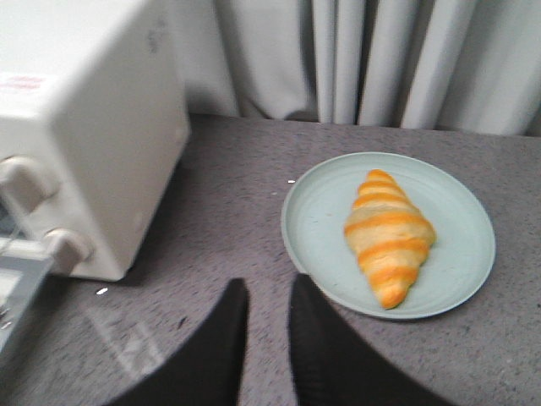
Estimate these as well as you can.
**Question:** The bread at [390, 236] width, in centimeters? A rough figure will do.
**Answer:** roughly 9 centimetres

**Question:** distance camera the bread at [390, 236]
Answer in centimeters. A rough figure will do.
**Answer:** roughly 37 centimetres

